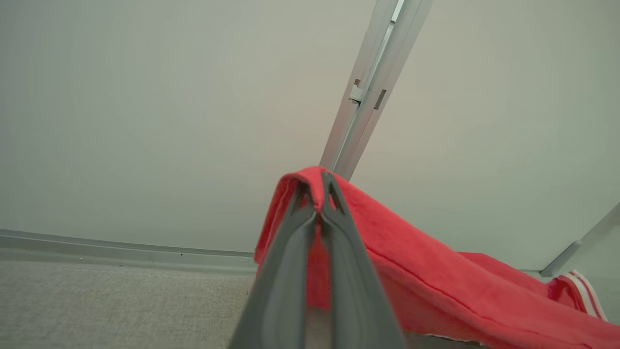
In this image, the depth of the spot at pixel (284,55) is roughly 34.4 centimetres.
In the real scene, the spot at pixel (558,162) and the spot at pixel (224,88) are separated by 74.3 centimetres, point to point.
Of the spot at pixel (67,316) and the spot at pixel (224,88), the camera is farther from the spot at pixel (224,88).
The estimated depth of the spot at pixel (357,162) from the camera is 45.7 centimetres.
